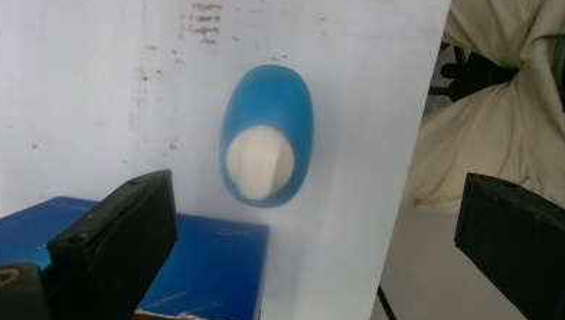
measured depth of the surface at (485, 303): 1.113 meters
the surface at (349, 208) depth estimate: 0.345 meters
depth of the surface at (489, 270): 0.082 meters
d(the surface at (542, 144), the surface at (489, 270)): 0.456 meters
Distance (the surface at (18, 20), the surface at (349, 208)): 0.385 meters
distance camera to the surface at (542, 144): 0.422 meters
